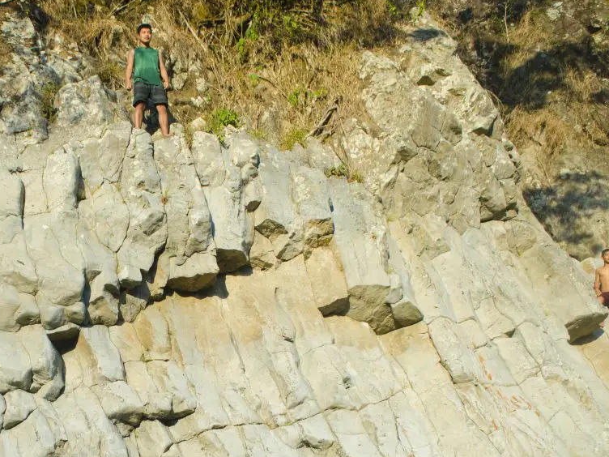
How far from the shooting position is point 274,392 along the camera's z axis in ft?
21.8

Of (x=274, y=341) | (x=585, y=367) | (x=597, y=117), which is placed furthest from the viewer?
(x=597, y=117)

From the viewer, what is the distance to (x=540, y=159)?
11.7 metres

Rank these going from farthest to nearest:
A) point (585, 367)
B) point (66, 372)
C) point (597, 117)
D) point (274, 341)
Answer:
point (597, 117), point (585, 367), point (274, 341), point (66, 372)

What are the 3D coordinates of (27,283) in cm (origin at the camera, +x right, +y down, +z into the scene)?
(-221, 44, 582)

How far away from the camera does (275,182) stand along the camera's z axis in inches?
302

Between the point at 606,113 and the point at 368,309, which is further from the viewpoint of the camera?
the point at 606,113

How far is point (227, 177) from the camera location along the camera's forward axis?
734 cm

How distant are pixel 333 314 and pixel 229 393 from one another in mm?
1608

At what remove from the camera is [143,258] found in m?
6.53

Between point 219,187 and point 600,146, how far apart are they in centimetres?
714

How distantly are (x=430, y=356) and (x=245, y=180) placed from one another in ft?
8.66

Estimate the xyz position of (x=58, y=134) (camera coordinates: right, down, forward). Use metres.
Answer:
(-2.35, -0.89, 6.96)

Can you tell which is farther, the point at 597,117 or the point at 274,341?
the point at 597,117

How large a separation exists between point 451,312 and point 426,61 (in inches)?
151

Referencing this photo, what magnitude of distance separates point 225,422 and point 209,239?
5.52 ft

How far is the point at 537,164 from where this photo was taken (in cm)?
1167

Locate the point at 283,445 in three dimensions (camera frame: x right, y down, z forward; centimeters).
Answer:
(-18, 187, 636)

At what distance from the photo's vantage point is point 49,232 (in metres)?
6.15

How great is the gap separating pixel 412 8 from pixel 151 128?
5.07 meters

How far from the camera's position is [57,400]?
562cm

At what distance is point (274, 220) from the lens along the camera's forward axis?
7.35 meters
